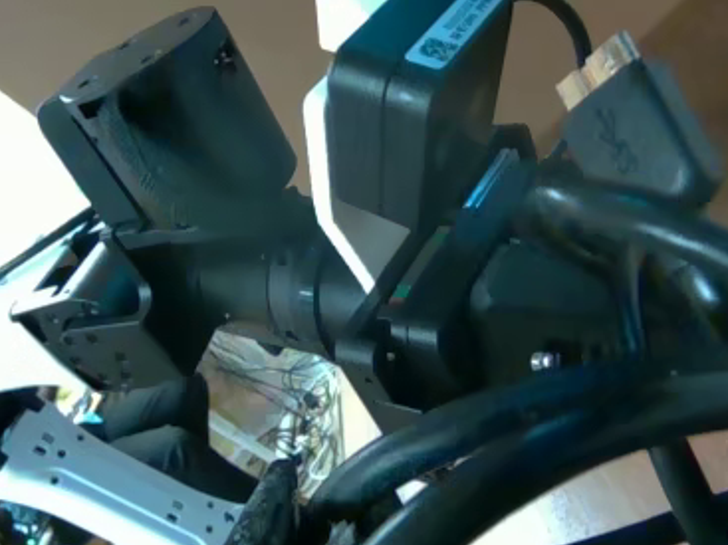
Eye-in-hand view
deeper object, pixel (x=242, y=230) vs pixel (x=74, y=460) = pixel (x=74, y=460)
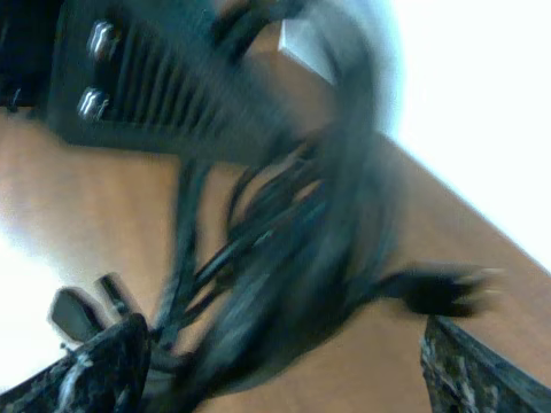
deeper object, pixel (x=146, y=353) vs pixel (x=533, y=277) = pixel (x=533, y=277)
